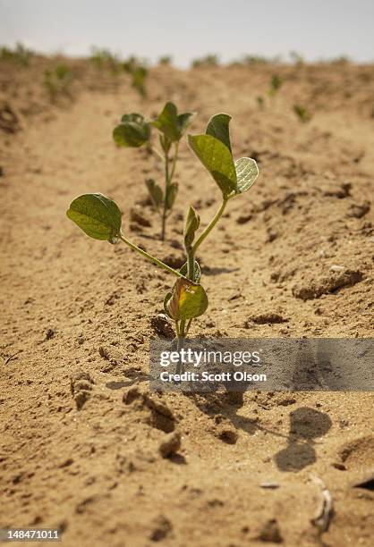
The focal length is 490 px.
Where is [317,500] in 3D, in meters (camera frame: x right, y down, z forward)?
(0.33, 0.58, 1.25)

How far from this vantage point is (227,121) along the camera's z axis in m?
1.58

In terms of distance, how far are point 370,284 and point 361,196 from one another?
1.39 meters

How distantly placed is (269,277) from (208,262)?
1.37ft

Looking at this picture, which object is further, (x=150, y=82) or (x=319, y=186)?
(x=150, y=82)

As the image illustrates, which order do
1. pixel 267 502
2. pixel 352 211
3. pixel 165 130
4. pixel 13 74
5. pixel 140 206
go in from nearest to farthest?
pixel 267 502 < pixel 165 130 < pixel 352 211 < pixel 140 206 < pixel 13 74

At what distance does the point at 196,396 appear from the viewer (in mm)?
1708

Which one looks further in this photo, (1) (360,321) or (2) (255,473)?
(1) (360,321)

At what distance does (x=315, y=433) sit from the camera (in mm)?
1575

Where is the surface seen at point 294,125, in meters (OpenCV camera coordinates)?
(1.53, -2.10, 6.94)

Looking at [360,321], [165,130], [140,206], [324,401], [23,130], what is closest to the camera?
[324,401]

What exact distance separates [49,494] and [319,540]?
70cm

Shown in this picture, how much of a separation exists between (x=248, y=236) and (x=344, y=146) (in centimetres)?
293

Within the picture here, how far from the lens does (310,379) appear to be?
1819mm

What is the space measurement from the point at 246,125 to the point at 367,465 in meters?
5.39

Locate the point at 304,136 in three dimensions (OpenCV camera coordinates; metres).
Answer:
(1.45, -1.69, 6.02)

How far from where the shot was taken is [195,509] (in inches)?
46.7

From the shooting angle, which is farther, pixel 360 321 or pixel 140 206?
pixel 140 206

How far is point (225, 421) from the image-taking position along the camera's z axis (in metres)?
1.63

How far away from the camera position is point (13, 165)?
5.09 metres

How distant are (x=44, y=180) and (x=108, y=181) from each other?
0.74m

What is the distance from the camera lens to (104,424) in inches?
58.7

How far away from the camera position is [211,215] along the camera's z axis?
364cm
